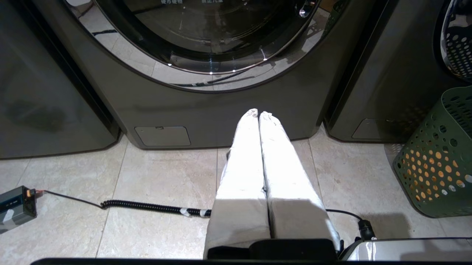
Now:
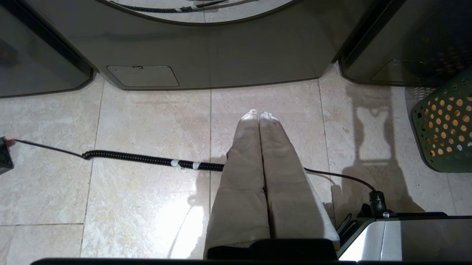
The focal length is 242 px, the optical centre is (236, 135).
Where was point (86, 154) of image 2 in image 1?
[104, 203]
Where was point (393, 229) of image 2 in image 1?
[380, 250]
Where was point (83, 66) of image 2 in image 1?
[113, 130]
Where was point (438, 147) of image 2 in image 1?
[422, 192]
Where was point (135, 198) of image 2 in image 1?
[143, 245]
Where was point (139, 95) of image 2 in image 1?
[156, 153]
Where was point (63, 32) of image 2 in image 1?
[110, 99]
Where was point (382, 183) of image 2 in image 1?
[378, 228]
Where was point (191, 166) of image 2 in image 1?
[198, 213]
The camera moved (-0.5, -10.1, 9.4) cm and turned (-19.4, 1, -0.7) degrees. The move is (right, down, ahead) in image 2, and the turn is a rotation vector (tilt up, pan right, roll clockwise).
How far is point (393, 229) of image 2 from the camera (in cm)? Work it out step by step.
Match in image 1: (380, 250)
Lens distortion: small
With the camera's turn undone = (380, 250) rotated by (19.4, -1, 0.7) degrees = (361, 161)
Disparity in y = 161 - 229 = -68 px
Pixels from centre = 161 - 135 = 26 px
Depth = (focal length * move down - pixels from centre * move ahead) / disparity = (242 * (-10.1) - 26 * 9.4) / (-68) = (-2444.2 - 244.4) / (-68) = -2688.6 / (-68) = 39.5 cm
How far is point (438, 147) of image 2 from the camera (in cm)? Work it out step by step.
Match in image 1: (422, 192)
Lens distortion: small
With the camera's turn undone = (422, 192) rotated by (19.4, -1, 0.7) degrees = (411, 111)
Disparity in y = 111 - 147 = -36 px
Pixels from centre = 111 - 135 = -24 px
Depth = (focal length * move down - pixels from centre * move ahead) / disparity = (242 * (-10.1) - (-24) * 9.4) / (-36) = (-2444.2 - (-225.6)) / (-36) = -2218.6 / (-36) = 61.6 cm
